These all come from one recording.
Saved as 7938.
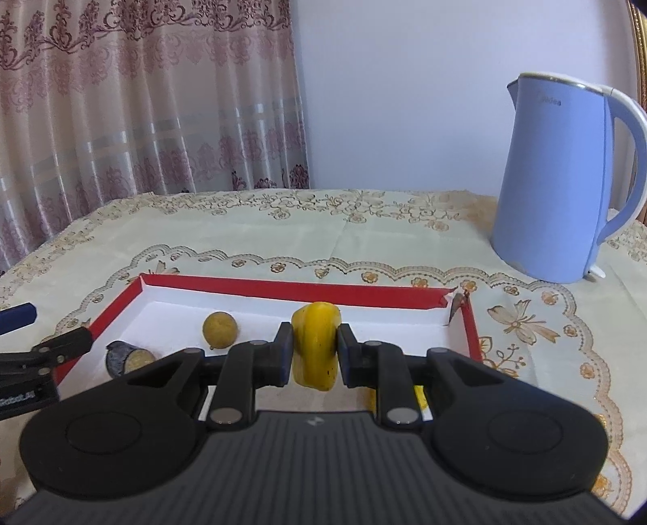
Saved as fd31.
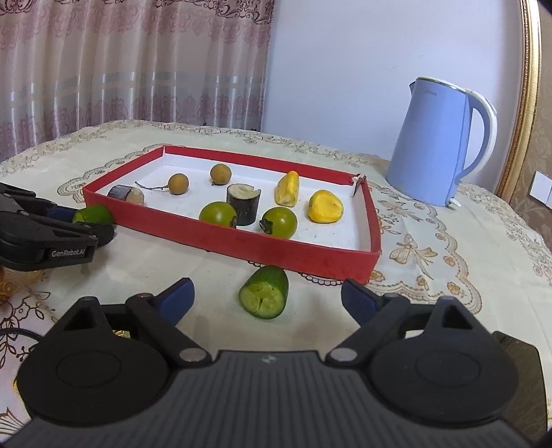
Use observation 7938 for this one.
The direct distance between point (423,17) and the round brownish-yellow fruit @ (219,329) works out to 1.050 m.
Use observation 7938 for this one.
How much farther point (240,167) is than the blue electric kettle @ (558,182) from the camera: 0.894 m.
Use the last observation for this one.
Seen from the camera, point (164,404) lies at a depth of 0.038 m.
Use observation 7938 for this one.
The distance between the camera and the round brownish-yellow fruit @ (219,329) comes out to 0.224 m.
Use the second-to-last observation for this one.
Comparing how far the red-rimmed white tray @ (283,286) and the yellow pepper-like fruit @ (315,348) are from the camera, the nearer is the yellow pepper-like fruit.
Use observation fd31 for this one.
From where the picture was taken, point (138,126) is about 0.645 m away.
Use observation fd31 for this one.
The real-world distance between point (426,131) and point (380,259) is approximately 0.285 m.
